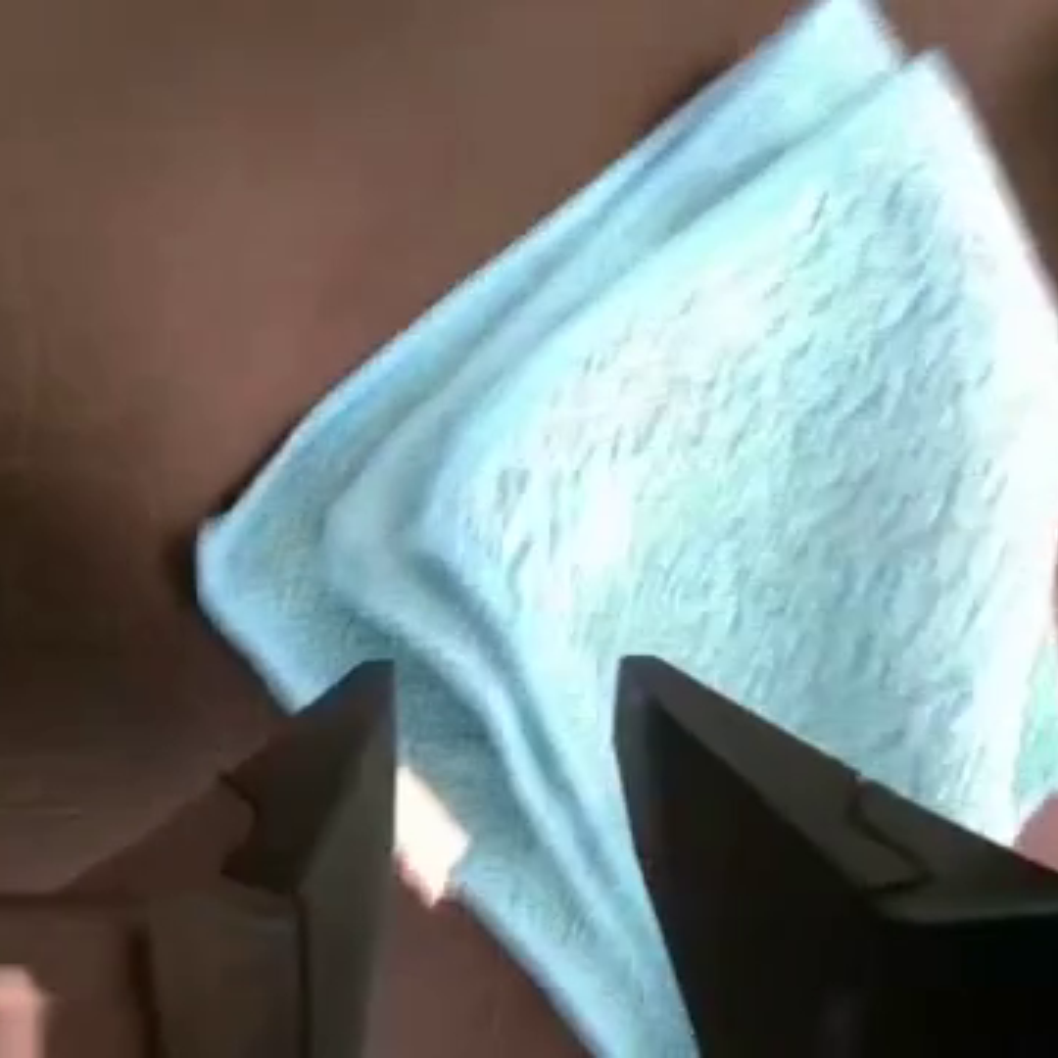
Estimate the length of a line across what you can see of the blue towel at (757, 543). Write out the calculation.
Physical span ≈ 12.9 cm
Edge pixels: (441, 798), (1053, 306)
Apparent span = √((1053 - 441)² + (798 - 306)²) = 785 px
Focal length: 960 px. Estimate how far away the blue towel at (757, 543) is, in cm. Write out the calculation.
Depth = focal length × physical span / apparent span = 960 × 12.9 / 785 = 15.8 cm
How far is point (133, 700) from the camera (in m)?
0.138
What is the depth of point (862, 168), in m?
0.156
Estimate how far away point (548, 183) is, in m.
0.159
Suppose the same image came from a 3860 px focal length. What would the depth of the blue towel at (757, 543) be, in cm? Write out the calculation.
Depth = focal length × physical span / apparent span = 3860 × 12.9 / 785 = 63.4 cm
